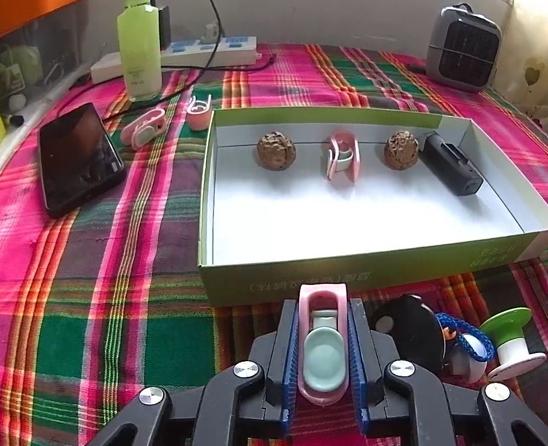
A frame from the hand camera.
depth diff the surface at (x=308, y=184) - the surface at (x=386, y=415) ... 15.8 centimetres
depth of the surface at (x=139, y=270) ... 17.1 centimetres
camera range to the surface at (x=261, y=3) ... 48.7 centimetres
the surface at (x=357, y=189) depth ... 21.8 centimetres
the surface at (x=291, y=55) distance from viewpoint ... 43.5 centimetres
measured depth of the surface at (x=83, y=277) ... 16.7 centimetres
line length the surface at (x=139, y=270) to the surface at (x=83, y=277) ... 4.1 centimetres
